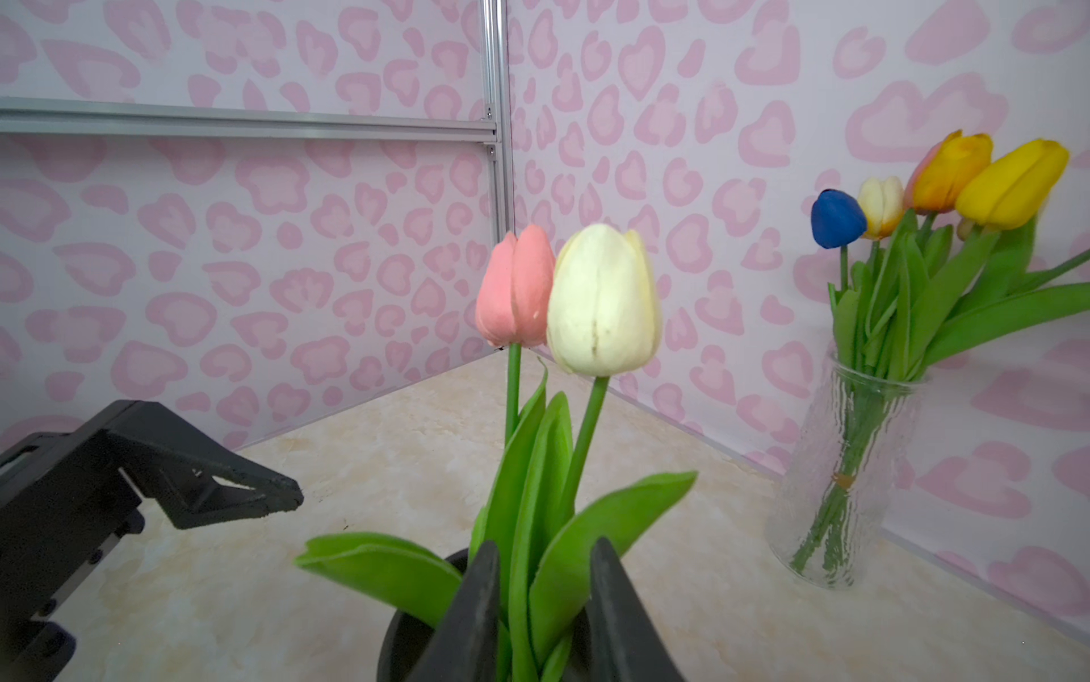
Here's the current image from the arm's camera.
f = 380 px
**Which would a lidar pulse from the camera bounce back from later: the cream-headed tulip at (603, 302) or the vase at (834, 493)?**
the vase

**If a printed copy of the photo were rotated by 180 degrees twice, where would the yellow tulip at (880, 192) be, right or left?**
right

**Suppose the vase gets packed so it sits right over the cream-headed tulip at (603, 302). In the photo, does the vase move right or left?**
left

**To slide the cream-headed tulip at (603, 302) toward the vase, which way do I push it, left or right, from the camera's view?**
right

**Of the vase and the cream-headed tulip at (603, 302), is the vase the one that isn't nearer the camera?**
yes

